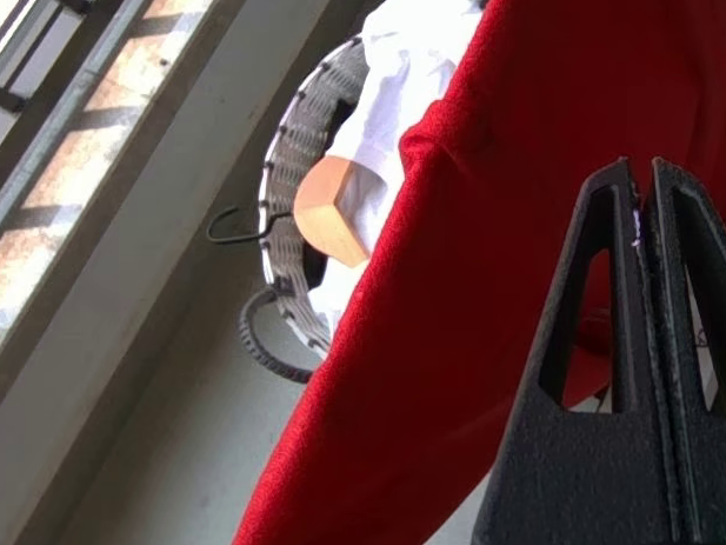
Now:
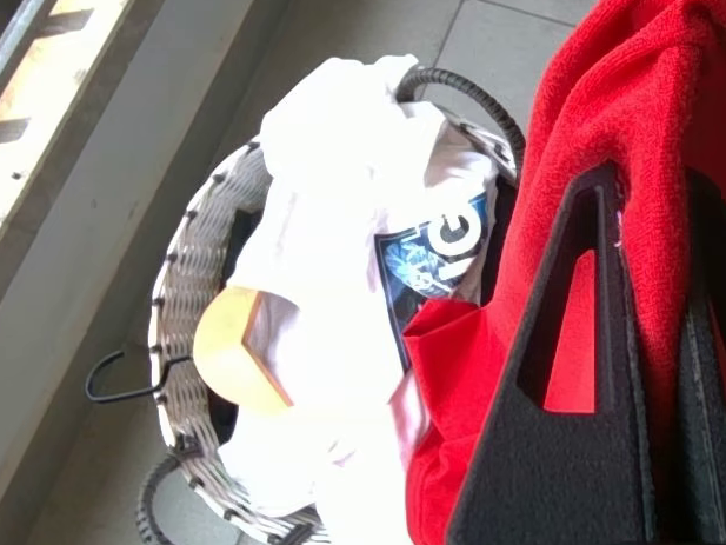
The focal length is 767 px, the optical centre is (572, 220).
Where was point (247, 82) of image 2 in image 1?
[357, 11]
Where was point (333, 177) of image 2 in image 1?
[421, 70]
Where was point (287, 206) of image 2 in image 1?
[379, 89]
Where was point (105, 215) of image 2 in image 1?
[230, 111]
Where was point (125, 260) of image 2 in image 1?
[242, 155]
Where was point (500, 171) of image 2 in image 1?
hidden
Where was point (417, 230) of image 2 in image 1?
hidden
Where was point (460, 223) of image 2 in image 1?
hidden
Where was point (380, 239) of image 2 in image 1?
hidden
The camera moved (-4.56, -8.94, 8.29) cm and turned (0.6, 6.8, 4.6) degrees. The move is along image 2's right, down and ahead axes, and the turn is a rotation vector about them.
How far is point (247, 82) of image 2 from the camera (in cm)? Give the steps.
Same point in image 1: (357, 11)
Lens distortion: small
Corrected for the turn = (357, 11) rotated by (-0.6, -6.8, -4.6) degrees = (239, 33)
Shift in y = 33 - 82 = -49 px
Pixels from centre = 33 - 220 = -187 px
Depth = (focal length · move down - pixels from centre · move ahead) / shift = (767 · (-8.94) - (-187) · 8.29) / (-49) = (-6856.98 - (-1550.23)) / (-49) = -5306.75 / (-49) = 108.3 cm
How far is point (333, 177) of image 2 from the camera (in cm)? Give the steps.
Same point in image 1: (421, 70)
Lens distortion: small
Corrected for the turn = (421, 70) rotated by (-0.6, -6.8, -4.6) degrees = (312, 90)
Shift in y = 90 - 177 = -87 px
Pixels from centre = 90 - 220 = -130 px
Depth = (focal length · move down - pixels from centre · move ahead) / shift = (767 · (-8.94) - (-130) · 8.29) / (-87) = (-6856.98 - (-1077.7)) / (-87) = -5779.28 / (-87) = 66.4 cm
